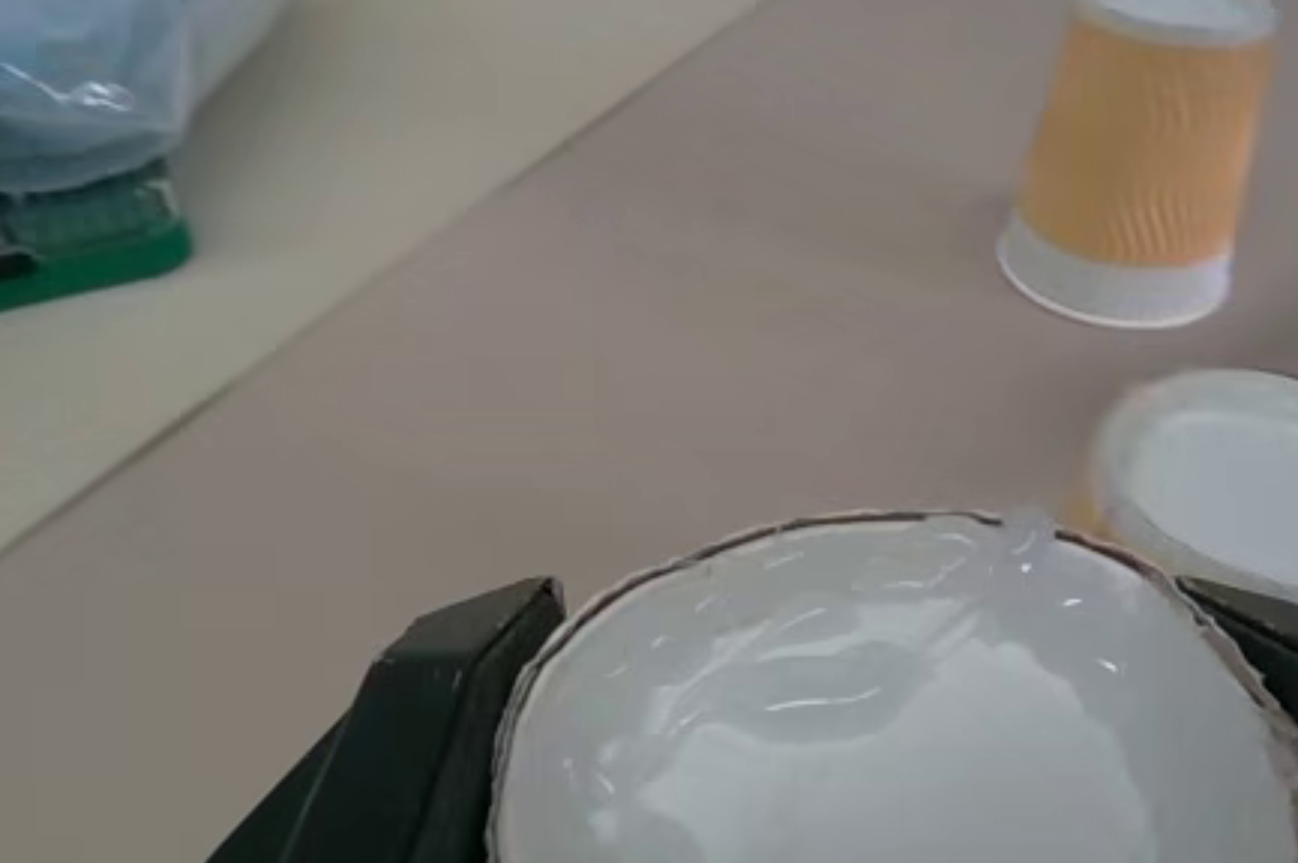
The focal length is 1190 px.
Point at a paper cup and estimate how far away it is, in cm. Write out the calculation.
Position in the image: (1119, 241)
Edges: (1042, 122), (1248, 163)
Apparent size = √((1248 − 1042)² + (163 − 122)²) = 210 px
Real size ≈ 5.8 cm
Distance = focal length × real size / apparent size = 1190 × 5.8 / 210 = 32.9 cm
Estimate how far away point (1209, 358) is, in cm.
33.7
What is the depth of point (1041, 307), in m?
0.353
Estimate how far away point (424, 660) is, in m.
0.078
